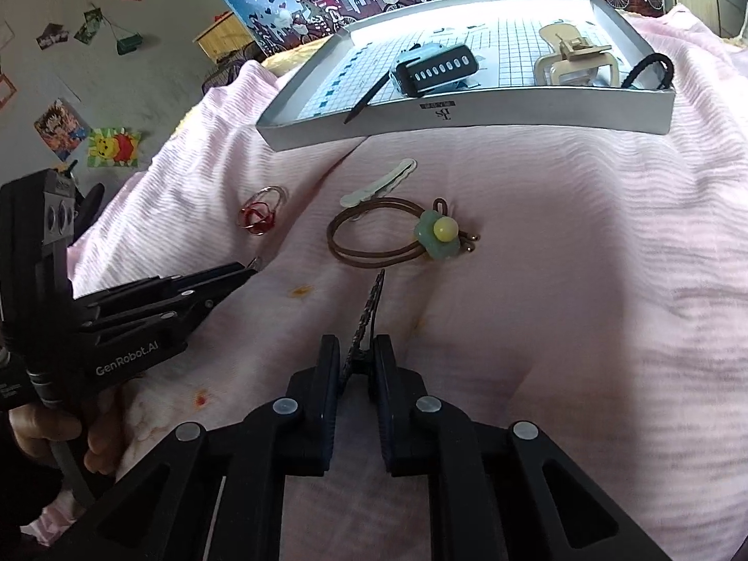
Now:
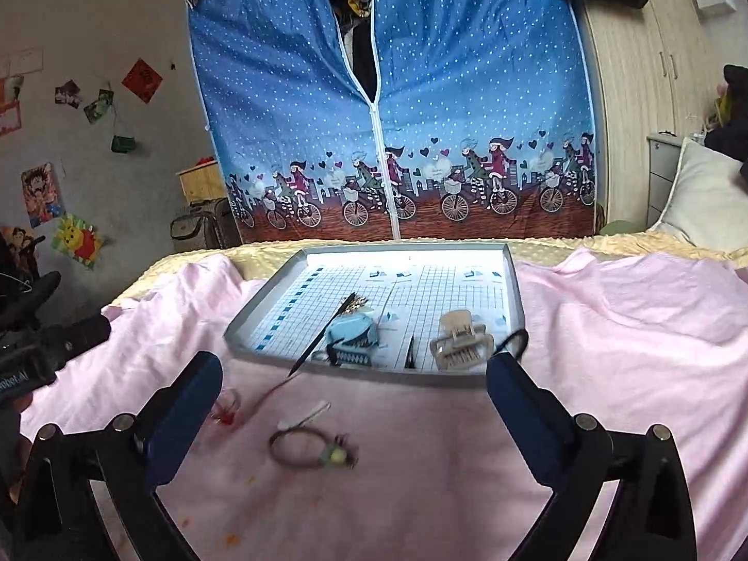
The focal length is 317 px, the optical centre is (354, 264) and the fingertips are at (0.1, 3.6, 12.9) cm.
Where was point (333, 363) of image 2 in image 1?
[411, 93]
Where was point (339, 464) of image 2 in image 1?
[448, 245]
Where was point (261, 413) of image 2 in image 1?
[316, 201]
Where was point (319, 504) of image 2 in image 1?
[426, 319]
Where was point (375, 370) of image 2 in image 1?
[474, 92]
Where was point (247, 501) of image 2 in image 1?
[303, 324]
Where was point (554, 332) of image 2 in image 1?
[688, 76]
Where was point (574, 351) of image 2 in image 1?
[722, 99]
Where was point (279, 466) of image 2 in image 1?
[350, 267]
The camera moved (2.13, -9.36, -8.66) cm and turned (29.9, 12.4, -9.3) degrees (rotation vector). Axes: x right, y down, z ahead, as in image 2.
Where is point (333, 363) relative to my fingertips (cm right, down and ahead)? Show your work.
Match in image 1: (411, 93)
Lens distortion: too large to triangulate
Depth: about 29.3 cm
Right of the camera: about -2.0 cm
Down from the camera: about 9.5 cm
Offset = (right, down, depth) - fingertips = (-2.0, 9.5, 29.3) - (0.1, 3.6, 12.9) = (-2.1, 5.9, 16.4) cm
Would closing now pinch that exact spot? no
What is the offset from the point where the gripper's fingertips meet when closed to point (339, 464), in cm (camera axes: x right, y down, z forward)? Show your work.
Match in image 1: (448, 245)
Lens distortion: too large to triangulate
Depth: about 22.4 cm
Right of the camera: about -1.2 cm
Down from the camera: about 16.5 cm
Offset = (right, down, depth) - fingertips = (-1.2, 16.5, 22.4) - (0.1, 3.6, 12.9) = (-1.3, 12.9, 9.5) cm
Would closing now pinch that exact spot? no
